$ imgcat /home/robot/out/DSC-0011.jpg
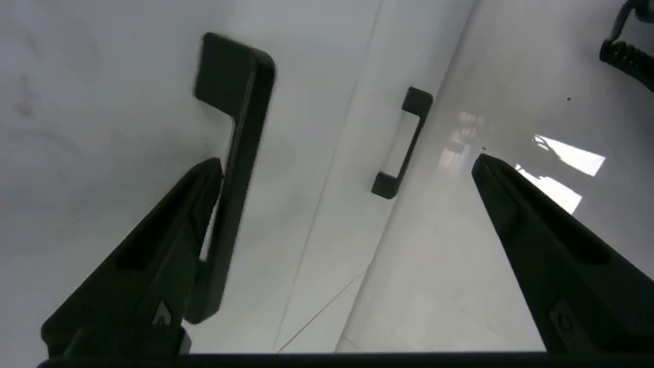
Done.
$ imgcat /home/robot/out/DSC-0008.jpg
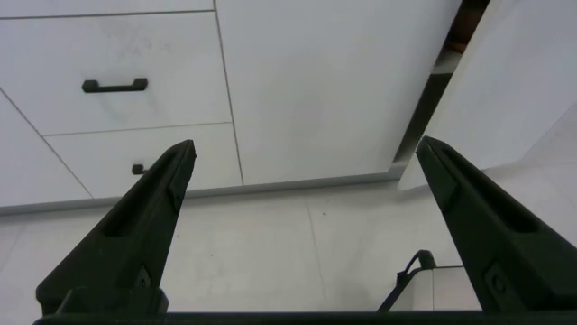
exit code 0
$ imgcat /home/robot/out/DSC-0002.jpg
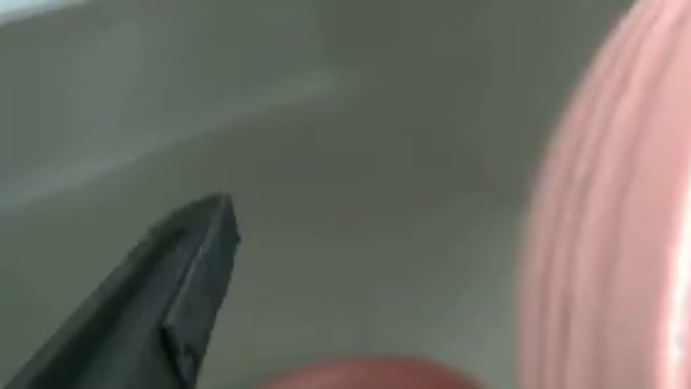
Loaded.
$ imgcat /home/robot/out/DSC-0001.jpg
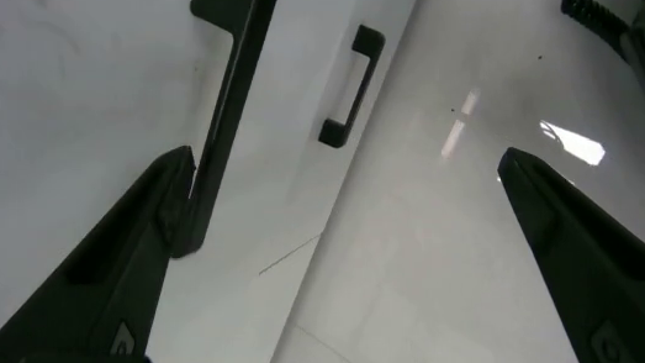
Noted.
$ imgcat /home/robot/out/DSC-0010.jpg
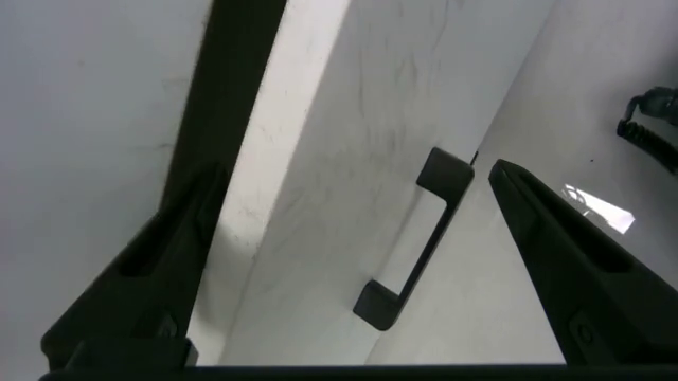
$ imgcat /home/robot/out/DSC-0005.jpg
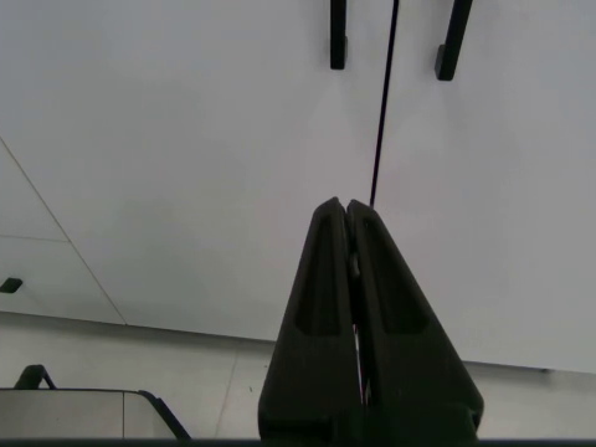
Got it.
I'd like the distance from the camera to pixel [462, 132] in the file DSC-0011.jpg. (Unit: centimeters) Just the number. 42.8
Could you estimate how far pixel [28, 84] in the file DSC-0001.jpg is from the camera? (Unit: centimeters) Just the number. 10.8
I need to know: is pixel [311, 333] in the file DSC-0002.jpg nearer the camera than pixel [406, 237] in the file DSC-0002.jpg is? Yes.
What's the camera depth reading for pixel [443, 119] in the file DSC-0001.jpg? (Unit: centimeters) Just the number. 47.2
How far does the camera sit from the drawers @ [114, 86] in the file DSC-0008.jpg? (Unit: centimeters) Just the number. 45.3
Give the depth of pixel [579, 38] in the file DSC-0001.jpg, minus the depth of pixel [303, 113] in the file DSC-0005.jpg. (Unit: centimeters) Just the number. 7.5
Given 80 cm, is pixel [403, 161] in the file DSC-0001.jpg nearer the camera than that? Yes.
